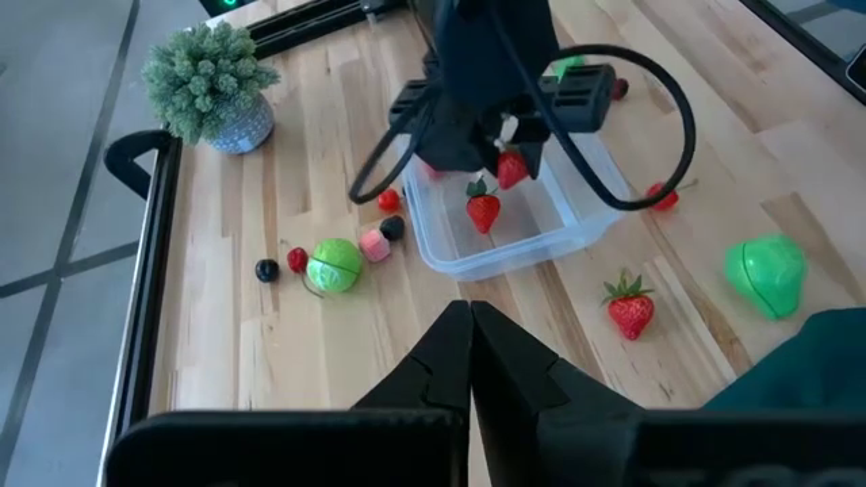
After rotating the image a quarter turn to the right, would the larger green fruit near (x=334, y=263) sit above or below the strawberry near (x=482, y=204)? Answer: above
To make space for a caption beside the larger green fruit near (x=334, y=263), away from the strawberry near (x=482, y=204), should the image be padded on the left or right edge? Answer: left
